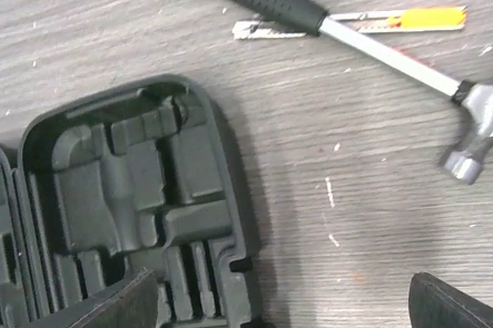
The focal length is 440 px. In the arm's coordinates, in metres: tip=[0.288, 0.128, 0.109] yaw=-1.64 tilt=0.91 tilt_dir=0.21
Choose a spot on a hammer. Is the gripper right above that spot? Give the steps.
Hammer: pixel (492, 107)
Spot straight below the gripper: (344, 260)
Offset right in the picture: about 0.073 m
Offset up in the picture: about 0.073 m
Picture right, in the arm's axes = (cos(yaw), sin(yaw)) = (cos(-1.64), sin(-1.64)) = (-0.069, -0.998)
Picture up, in the arm's axes = (-sin(yaw), cos(yaw)) = (0.998, -0.069)
Move = offset right * picture right + offset up * picture up = 0.073 * (-0.069, -0.998) + 0.073 * (0.998, -0.069) = (0.068, -0.078) m
Target = tip + move = (0.288, 0.128) + (0.068, -0.078) = (0.356, 0.050) m
Distance to move = sqrt(0.068^2 + (-0.078)^2) = 0.103 m
Lined up (within 0.02 m)? 0.103 >= 0.02, so no
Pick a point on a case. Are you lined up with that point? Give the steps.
Case: pixel (124, 180)
Spot straight below the gripper: (344, 260)
Offset right in the picture: about -0.136 m
Offset up in the picture: about 0.047 m
Picture right, in the arm's axes = (cos(yaw), sin(yaw)) = (cos(-1.64), sin(-1.64)) = (-0.069, -0.998)
Picture up, in the arm's axes = (-sin(yaw), cos(yaw)) = (0.998, -0.069)
Move = offset right * picture right + offset up * picture up = -0.136 * (-0.069, -0.998) + 0.047 * (0.998, -0.069) = (0.056, 0.132) m
Target = tip + move = (0.288, 0.128) + (0.056, 0.132) = (0.344, 0.260) m
Distance to move = sqrt(0.056^2 + 0.132^2) = 0.143 m
Lined up (within 0.02 m)? 0.143 >= 0.02, so no
